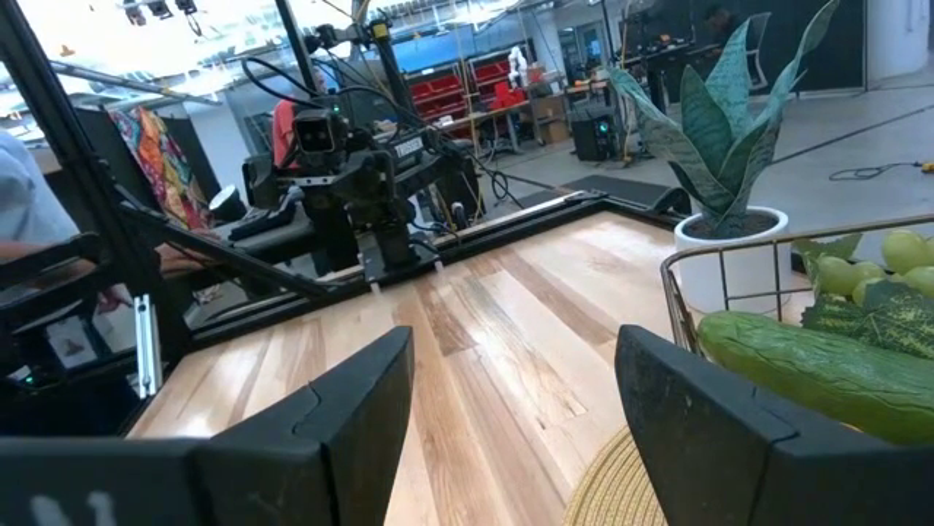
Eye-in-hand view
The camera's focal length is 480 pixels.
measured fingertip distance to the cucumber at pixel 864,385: 7 in.
